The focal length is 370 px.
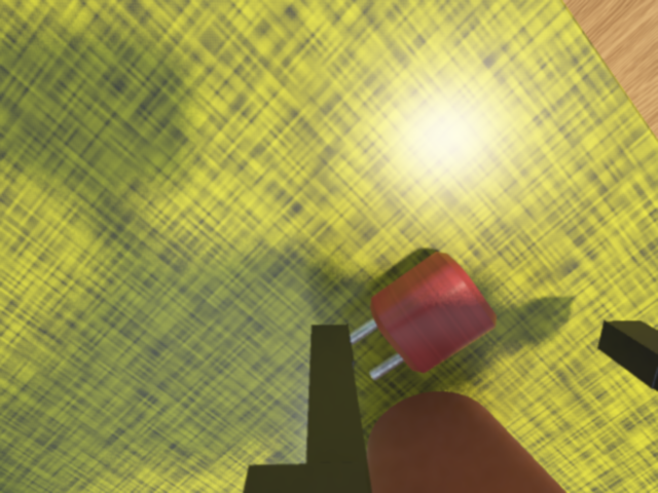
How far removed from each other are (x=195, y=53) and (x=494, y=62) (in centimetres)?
10.4

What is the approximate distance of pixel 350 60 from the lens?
0.421ft

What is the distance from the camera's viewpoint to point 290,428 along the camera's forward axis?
17.4cm

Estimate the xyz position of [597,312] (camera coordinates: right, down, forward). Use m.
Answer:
(0.117, 0.029, 0.160)

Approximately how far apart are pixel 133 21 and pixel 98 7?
0.011 metres

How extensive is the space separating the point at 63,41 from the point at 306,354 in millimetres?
147

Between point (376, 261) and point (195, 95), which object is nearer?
point (195, 95)

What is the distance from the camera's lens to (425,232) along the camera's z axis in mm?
147

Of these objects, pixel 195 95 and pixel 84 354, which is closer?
pixel 195 95

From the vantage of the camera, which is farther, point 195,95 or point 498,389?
point 498,389

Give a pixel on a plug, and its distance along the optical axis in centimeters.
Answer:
(428,315), 12.9 centimeters

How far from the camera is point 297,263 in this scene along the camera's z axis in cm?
15.0

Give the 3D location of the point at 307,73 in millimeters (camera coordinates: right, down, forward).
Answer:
(-7, -61, 129)

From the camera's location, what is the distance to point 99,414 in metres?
0.168

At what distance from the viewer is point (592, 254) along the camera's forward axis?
15.2 centimetres

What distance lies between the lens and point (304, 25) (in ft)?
0.409

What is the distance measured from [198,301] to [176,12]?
0.346 feet

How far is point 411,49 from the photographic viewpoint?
0.420 ft
